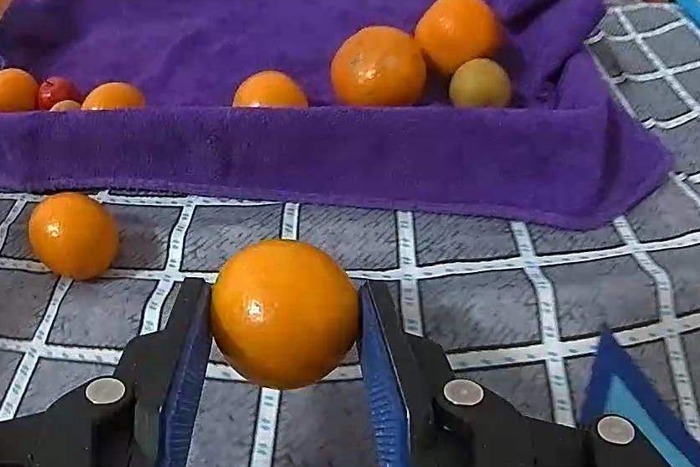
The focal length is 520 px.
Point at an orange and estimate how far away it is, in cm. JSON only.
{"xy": [281, 305], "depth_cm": 10.4}
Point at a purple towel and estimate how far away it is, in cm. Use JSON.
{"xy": [183, 28], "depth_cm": 33.0}
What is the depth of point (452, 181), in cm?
17.9
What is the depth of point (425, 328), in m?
0.148
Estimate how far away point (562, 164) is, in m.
0.165
